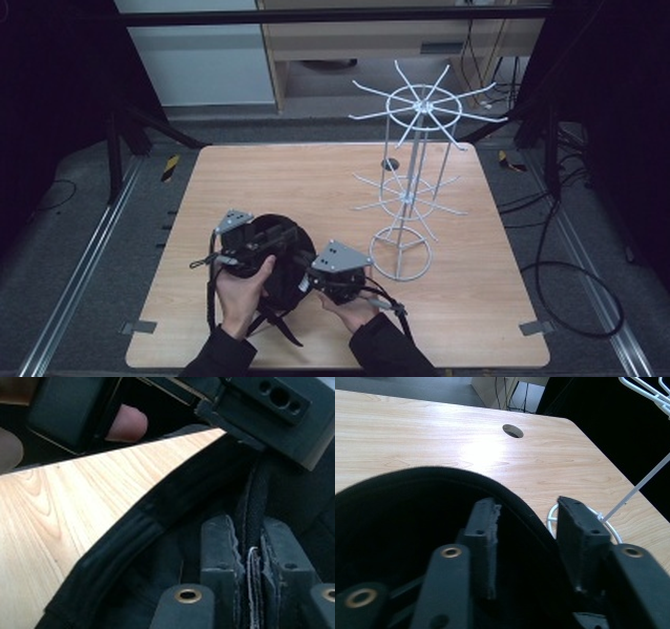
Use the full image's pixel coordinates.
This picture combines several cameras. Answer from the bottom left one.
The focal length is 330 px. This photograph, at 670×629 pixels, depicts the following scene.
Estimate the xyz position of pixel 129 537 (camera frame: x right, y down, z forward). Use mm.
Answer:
(-10, 10, 97)

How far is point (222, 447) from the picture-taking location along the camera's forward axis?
119 millimetres

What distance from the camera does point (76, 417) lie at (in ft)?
0.332

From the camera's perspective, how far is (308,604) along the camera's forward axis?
6.3 cm

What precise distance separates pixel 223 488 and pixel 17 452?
71 mm

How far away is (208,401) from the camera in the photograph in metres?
0.095

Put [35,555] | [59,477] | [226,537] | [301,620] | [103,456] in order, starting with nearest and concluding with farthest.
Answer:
[301,620] → [226,537] → [35,555] → [59,477] → [103,456]

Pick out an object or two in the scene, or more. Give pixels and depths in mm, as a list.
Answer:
- bag [143,523]: 98 mm

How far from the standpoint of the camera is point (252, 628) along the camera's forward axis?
0.252 ft

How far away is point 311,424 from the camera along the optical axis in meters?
0.093

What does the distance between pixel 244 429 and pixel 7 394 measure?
0.298 ft

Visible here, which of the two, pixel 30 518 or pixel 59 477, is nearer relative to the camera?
pixel 30 518

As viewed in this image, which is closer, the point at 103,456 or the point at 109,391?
the point at 109,391

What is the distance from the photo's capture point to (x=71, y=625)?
3.74 inches

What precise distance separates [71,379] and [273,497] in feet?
0.221

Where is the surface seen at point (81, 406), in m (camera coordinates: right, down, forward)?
(-0.024, -0.028, 0.101)

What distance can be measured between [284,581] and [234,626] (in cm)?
1.6

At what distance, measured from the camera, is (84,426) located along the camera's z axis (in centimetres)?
10.2
